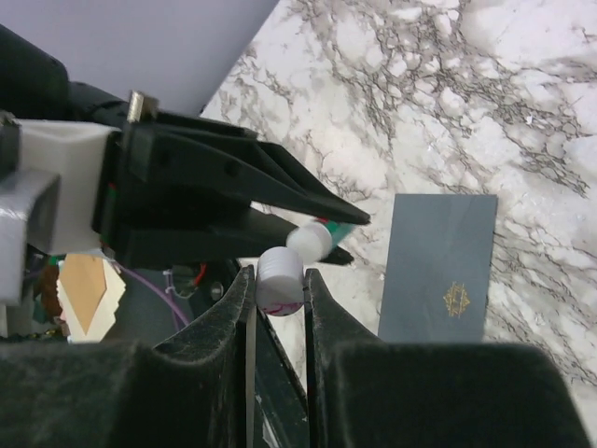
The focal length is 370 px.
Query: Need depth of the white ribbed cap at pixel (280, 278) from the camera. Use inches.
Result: 5 in.
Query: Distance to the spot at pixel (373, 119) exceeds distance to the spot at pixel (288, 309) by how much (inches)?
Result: 13 in.
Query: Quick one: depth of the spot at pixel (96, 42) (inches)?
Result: 23 in.
